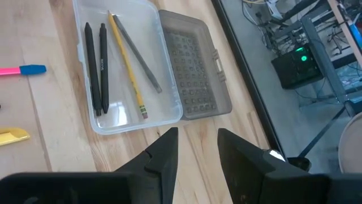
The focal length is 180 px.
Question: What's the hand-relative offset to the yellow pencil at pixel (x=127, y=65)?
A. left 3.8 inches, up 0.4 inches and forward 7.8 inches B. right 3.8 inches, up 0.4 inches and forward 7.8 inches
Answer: A.

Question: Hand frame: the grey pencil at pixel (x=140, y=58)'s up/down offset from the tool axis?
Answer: up 0.7 inches

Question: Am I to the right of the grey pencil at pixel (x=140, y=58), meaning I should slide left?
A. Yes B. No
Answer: A.

